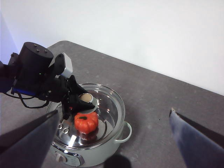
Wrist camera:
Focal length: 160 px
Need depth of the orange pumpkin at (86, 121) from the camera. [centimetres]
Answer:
The orange pumpkin at (86, 121) appears at a camera distance of 49.9 centimetres.
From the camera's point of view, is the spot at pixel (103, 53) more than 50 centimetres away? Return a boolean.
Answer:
True
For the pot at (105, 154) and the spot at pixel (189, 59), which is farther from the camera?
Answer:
Of the pot at (105, 154) and the spot at pixel (189, 59), the camera is farther from the spot at pixel (189, 59).
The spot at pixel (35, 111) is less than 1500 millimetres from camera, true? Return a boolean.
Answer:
True
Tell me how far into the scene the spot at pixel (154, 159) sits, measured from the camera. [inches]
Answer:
In camera coordinates, the spot at pixel (154, 159) has a depth of 20.7 inches.
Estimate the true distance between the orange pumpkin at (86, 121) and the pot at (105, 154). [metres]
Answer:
A straight line from the orange pumpkin at (86, 121) to the pot at (105, 154) would be 0.111 metres long.
